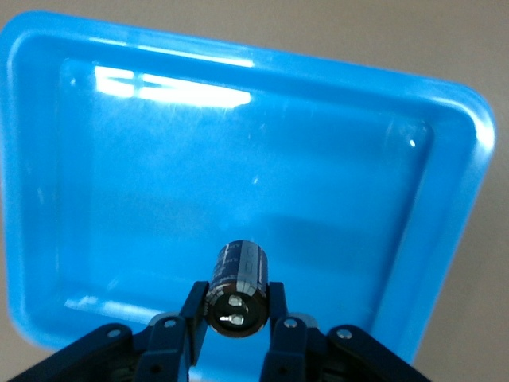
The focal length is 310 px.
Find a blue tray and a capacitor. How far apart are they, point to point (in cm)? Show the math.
Blue tray: pixel (444, 103), depth ≈ 19.3 cm
Capacitor: pixel (238, 286), depth ≈ 13.0 cm
Gap in the image plane ≈ 15.9 cm
Depth gap = 19.3 − 13.0 = 6.3 cm
Straight-line distance = √(gap in the image plane² + depth gap²) = √(15.9² + 6.3²) = 17.1 cm
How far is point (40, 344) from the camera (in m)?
0.261
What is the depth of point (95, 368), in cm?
9.7
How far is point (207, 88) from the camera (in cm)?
22.8
